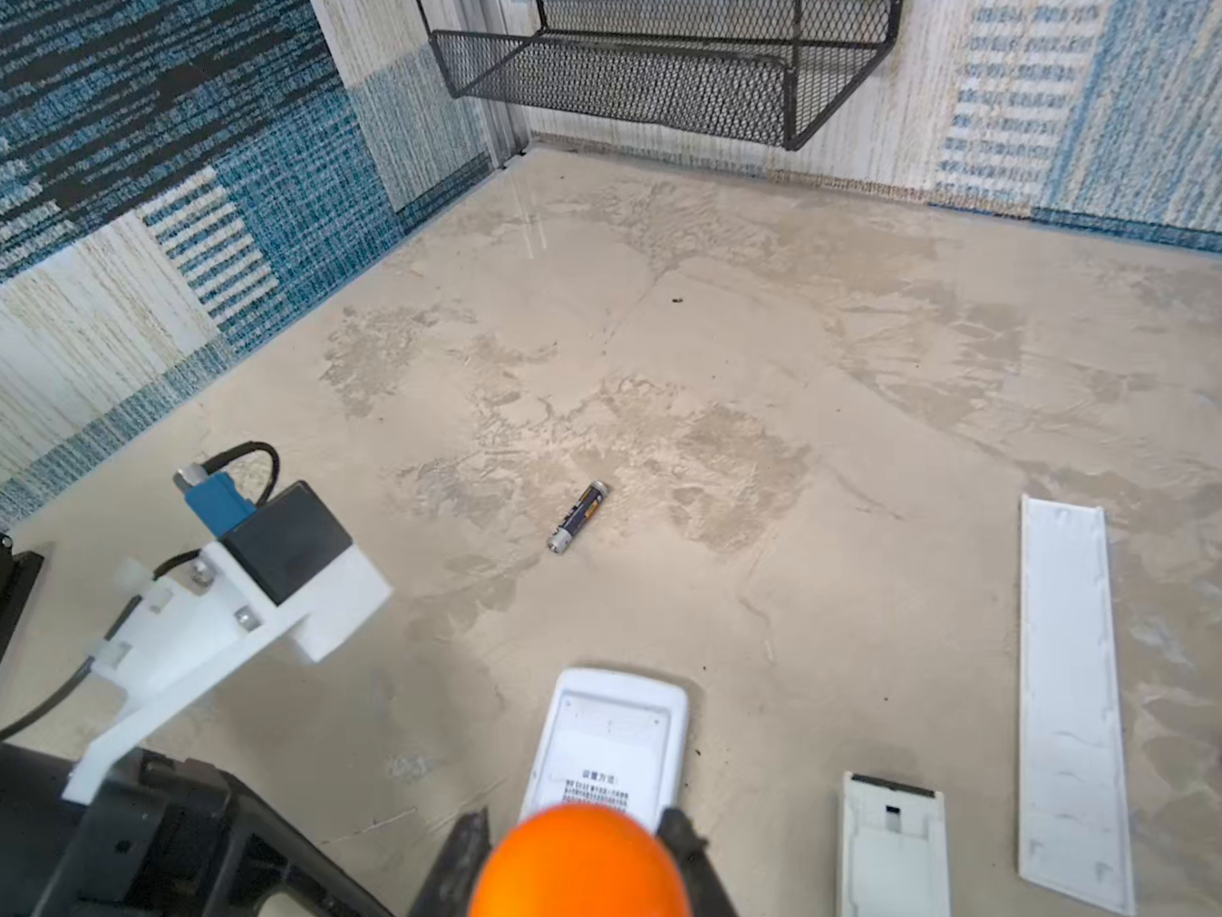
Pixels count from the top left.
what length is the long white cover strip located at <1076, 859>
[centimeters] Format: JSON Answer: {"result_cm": 14.8}
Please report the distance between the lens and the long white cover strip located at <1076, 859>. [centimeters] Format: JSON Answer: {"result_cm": 19.5}
